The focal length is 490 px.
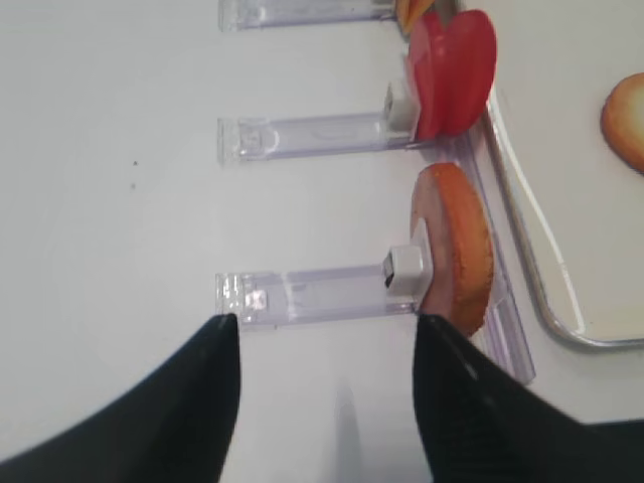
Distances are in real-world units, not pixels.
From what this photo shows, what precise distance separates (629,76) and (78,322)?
433 millimetres

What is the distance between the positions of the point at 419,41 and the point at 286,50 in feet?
0.42

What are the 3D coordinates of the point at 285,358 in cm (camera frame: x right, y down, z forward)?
(-2.3, 8.6, 30.4)

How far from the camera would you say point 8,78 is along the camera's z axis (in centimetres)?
41.3

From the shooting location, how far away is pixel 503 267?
0.33 m

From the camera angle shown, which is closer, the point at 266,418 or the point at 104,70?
the point at 266,418

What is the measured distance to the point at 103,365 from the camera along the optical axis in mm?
303

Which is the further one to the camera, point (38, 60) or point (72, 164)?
point (38, 60)

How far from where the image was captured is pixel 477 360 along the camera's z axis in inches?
3.65

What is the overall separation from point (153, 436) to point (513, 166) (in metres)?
0.35

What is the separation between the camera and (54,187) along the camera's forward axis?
364 millimetres

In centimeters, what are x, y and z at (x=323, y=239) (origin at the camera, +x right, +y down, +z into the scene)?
(0.0, 1.5, 34.2)

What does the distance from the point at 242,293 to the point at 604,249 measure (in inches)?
9.69

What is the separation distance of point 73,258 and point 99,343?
0.214 ft

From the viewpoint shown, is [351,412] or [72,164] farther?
[72,164]

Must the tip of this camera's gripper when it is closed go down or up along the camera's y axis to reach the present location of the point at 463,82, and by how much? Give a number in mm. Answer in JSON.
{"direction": "up", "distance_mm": 116}

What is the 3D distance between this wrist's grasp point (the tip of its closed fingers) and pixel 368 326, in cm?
19.8

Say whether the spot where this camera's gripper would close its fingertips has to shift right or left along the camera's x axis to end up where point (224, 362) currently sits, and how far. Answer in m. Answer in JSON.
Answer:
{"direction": "left", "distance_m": 0.022}

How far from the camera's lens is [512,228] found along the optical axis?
0.35m

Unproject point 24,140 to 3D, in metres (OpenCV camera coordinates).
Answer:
(-0.231, -0.061, 0.384)

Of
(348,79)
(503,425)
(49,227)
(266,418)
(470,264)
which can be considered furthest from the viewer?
(348,79)

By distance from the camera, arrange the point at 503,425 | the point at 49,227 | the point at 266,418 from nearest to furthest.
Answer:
the point at 503,425 → the point at 266,418 → the point at 49,227

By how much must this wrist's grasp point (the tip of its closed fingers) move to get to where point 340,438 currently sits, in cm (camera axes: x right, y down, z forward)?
(0.9, 9.7, 16.1)

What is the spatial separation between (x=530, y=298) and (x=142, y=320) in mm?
250

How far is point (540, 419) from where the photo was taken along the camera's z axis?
74 mm

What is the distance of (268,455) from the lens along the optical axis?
0.914 ft

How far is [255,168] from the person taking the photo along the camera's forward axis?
370 millimetres
